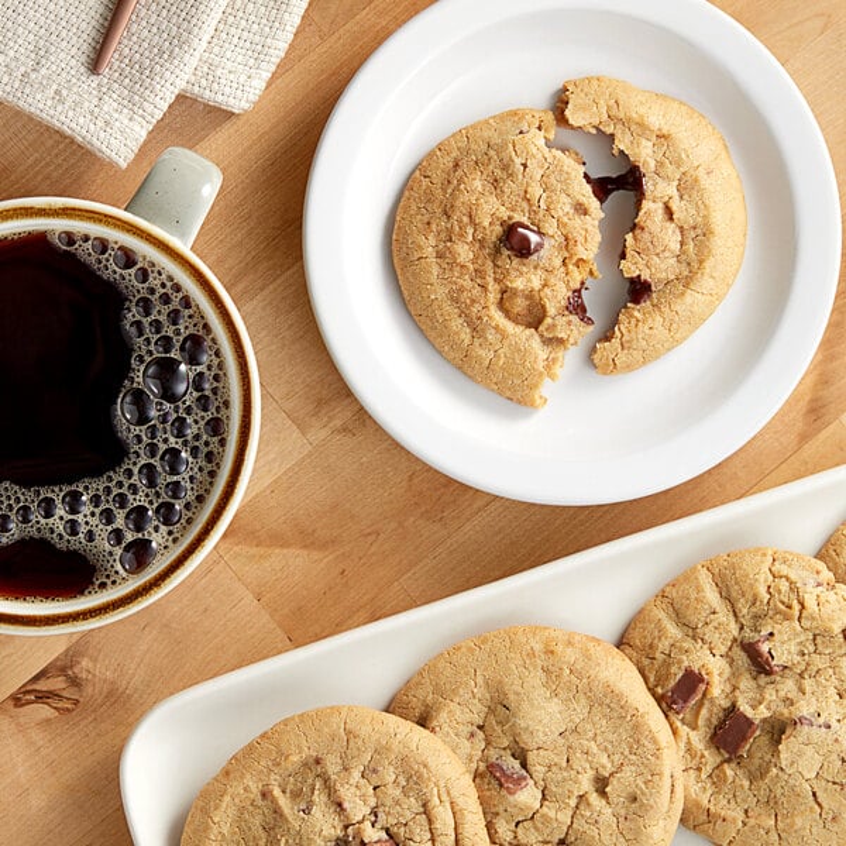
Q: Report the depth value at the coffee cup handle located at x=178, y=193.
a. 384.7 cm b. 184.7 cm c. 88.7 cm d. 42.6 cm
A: d.
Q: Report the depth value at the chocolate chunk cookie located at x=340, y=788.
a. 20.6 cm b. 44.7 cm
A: b.
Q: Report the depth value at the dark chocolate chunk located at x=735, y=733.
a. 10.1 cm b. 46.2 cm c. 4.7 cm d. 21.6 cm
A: b.
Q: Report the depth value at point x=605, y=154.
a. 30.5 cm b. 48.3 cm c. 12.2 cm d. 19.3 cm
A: b.
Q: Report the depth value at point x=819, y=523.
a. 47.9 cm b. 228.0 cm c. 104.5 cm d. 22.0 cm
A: a.
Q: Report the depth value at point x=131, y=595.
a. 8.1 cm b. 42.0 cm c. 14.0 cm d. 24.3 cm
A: b.
